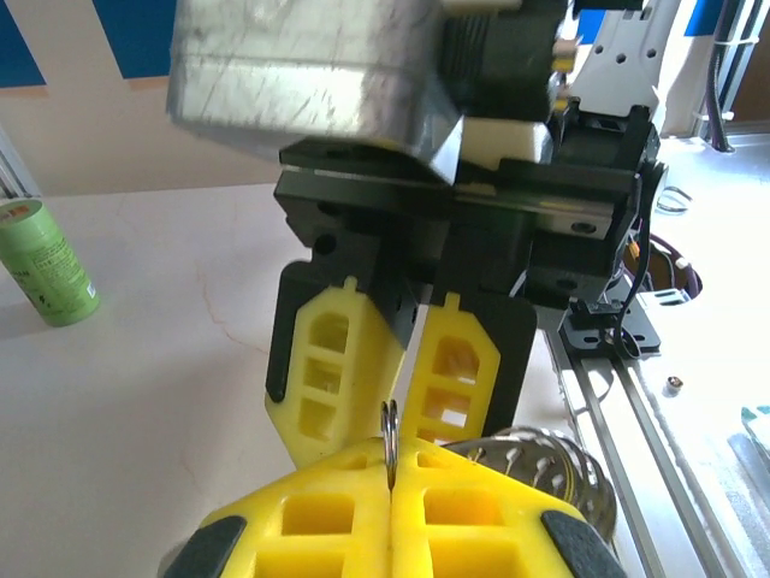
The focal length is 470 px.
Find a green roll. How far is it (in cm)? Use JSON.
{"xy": [39, 258], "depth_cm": 39.3}
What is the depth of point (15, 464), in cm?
32.5
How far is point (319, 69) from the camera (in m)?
0.063
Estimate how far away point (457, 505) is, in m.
0.072
